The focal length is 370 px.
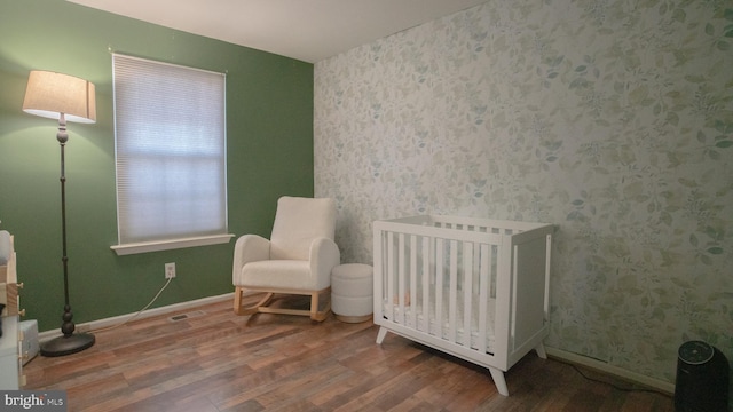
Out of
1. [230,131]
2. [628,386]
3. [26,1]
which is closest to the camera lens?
[628,386]

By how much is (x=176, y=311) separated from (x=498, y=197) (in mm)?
2489

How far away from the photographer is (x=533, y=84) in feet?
6.99

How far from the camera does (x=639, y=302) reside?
6.02ft

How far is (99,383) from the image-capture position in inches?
71.7

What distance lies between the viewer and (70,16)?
232cm

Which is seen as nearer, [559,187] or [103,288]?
[559,187]

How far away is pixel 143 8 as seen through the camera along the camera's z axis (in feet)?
7.86

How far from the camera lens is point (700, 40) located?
1631mm

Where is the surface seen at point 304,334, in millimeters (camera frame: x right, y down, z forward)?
(-408, 843, 2422)

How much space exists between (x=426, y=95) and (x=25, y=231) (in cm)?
271

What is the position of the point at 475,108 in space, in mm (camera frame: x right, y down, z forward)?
(708, -634, 2396)

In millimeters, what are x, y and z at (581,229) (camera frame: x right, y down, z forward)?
(1160, 127, 1999)

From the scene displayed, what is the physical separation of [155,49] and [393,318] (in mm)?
2489

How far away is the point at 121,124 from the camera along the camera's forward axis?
8.31 feet

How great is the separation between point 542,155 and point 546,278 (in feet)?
2.30

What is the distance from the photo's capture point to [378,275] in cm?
227

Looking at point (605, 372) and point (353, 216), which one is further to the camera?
point (353, 216)

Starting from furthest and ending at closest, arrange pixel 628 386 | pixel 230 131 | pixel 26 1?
pixel 230 131, pixel 26 1, pixel 628 386

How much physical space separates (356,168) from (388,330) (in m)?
1.48

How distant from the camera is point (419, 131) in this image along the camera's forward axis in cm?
275

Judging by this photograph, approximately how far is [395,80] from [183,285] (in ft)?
7.55

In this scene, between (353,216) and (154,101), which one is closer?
(154,101)
